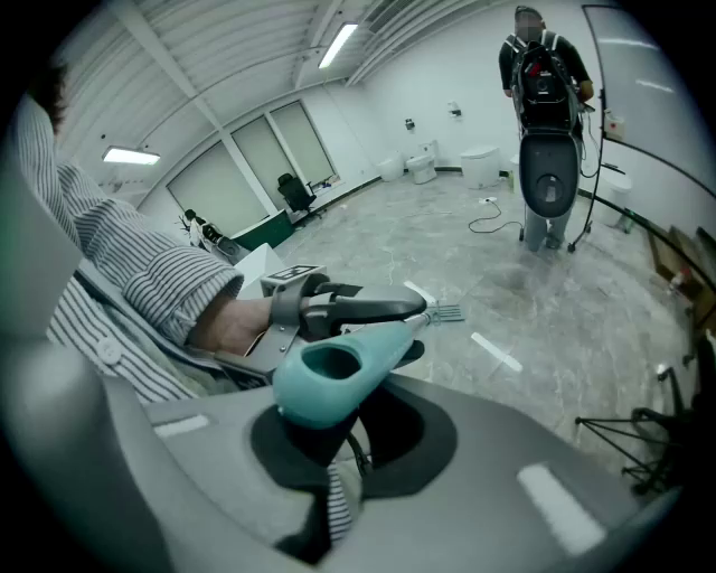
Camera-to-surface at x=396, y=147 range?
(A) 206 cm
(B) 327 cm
B
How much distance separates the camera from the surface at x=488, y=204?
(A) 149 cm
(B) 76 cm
A
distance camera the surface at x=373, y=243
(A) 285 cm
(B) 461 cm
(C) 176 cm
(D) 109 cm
C
